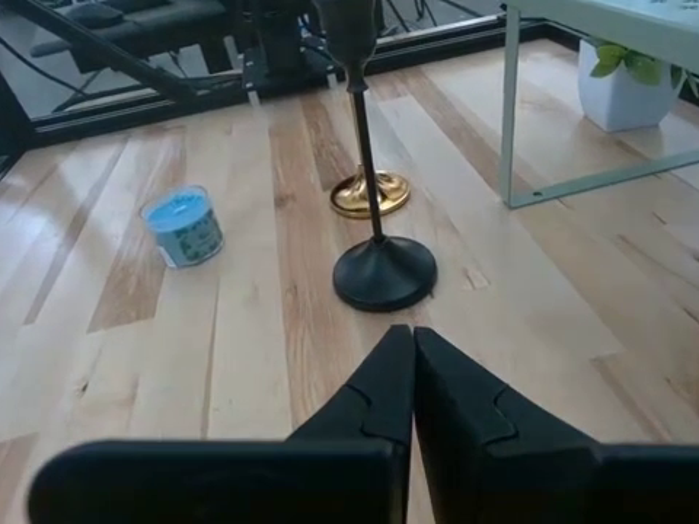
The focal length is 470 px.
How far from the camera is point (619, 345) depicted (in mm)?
239

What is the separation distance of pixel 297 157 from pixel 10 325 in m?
0.274

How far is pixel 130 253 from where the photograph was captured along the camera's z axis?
1.273 feet

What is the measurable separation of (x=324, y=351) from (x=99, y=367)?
139 mm

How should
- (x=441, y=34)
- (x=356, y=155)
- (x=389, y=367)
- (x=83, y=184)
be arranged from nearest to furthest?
(x=389, y=367) → (x=356, y=155) → (x=83, y=184) → (x=441, y=34)

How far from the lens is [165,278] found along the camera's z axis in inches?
13.89

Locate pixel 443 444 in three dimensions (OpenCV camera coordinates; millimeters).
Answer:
(15, 29, 75)

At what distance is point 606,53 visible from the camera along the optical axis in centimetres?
37.0

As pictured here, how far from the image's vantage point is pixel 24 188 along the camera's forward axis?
0.529 meters

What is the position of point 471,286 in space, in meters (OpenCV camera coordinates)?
(0.076, 0.015, 0.293)

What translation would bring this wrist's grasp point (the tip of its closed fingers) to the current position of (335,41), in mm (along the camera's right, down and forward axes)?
(-21, -119, 107)

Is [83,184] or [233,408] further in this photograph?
[83,184]

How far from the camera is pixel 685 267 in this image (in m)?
0.274

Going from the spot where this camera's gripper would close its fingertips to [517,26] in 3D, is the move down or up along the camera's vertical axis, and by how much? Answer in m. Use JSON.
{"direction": "up", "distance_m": 0.153}

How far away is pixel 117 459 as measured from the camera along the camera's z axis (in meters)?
0.036

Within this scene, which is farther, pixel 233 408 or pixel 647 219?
pixel 647 219

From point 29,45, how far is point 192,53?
0.347m

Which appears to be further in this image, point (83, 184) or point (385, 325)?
point (83, 184)

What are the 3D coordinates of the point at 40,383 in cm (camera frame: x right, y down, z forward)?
(-18.5, 7.3, 28.9)

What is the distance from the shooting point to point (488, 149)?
1.402ft

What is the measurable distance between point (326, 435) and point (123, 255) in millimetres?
374

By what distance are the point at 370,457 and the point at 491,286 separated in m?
0.269

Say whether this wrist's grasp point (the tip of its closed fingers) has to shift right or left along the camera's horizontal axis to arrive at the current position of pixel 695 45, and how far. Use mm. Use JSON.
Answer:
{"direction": "right", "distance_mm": 98}

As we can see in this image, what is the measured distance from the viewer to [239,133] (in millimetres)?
553

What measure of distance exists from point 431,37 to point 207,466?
28.86 inches

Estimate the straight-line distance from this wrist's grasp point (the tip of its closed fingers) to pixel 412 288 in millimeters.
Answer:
181

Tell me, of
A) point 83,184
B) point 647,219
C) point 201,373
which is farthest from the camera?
point 83,184
